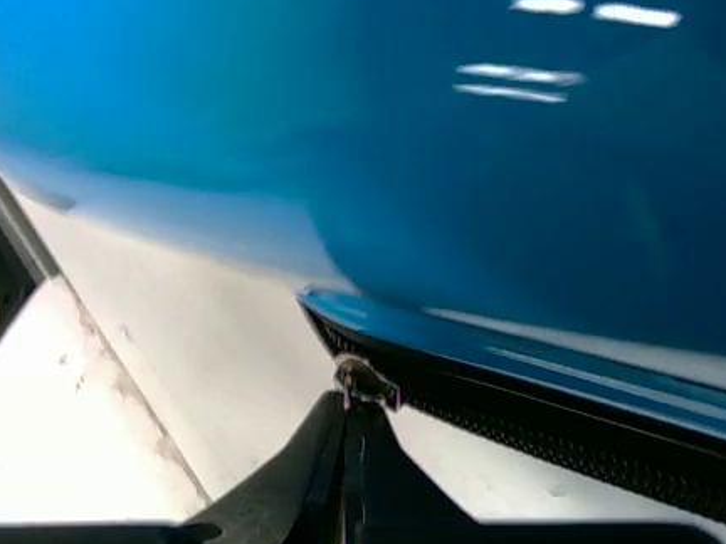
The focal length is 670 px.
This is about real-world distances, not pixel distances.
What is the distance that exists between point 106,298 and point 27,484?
0.343 ft

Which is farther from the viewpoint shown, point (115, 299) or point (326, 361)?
point (115, 299)

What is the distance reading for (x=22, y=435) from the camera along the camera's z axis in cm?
34.6

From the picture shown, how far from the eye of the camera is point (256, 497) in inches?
3.16

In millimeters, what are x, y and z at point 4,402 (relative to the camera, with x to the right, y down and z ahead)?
(-195, 71, 359)

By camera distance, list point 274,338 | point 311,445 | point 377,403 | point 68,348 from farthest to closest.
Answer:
point 68,348, point 274,338, point 377,403, point 311,445

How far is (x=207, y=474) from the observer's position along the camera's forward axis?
288 mm

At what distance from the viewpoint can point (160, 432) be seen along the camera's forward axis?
0.304 metres

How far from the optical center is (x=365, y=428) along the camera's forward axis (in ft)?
0.345

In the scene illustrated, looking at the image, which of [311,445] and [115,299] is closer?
[311,445]

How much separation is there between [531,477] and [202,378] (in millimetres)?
153

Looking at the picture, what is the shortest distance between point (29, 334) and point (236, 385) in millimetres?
145

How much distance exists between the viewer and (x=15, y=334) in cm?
36.8

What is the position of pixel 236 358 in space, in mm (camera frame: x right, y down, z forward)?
(-56, 38, 294)

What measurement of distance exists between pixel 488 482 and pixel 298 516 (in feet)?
0.569

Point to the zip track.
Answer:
(642,439)

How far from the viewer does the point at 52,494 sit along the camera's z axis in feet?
1.074

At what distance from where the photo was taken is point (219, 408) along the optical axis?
11.51 inches
